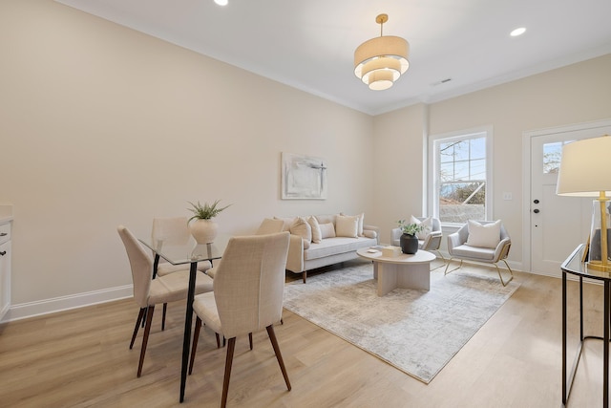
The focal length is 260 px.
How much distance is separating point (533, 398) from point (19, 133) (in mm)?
4483

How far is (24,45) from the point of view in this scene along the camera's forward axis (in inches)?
96.0

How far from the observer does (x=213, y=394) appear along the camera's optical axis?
1.52m

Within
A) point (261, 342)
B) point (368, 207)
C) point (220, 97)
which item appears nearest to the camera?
point (261, 342)

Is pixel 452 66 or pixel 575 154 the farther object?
pixel 452 66

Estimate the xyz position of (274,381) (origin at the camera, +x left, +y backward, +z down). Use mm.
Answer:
(196, -1629, 1123)

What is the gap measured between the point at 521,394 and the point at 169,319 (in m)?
2.74

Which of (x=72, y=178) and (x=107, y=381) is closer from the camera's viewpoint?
(x=107, y=381)

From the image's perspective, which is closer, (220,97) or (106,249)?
(106,249)

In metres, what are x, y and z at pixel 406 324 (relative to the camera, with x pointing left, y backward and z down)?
(-0.92, -2.36, 1.10)

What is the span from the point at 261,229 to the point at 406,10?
9.29 ft

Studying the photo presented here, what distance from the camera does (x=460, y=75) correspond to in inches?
166

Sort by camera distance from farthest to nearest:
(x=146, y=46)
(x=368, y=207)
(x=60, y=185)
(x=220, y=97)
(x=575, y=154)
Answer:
(x=368, y=207), (x=220, y=97), (x=146, y=46), (x=60, y=185), (x=575, y=154)

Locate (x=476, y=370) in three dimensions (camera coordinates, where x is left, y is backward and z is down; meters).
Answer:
(-1.16, -1.75, 1.13)

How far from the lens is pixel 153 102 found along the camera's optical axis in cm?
310

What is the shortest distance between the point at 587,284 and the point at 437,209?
231 centimetres

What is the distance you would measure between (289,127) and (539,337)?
4025 millimetres

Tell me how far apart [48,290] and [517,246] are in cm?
622

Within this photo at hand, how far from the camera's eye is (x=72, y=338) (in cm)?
211

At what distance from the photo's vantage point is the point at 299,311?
2.67 m

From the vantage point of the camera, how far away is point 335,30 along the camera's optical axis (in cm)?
311

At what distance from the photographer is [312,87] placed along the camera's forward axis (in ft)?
15.4

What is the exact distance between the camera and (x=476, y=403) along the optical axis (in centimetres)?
146
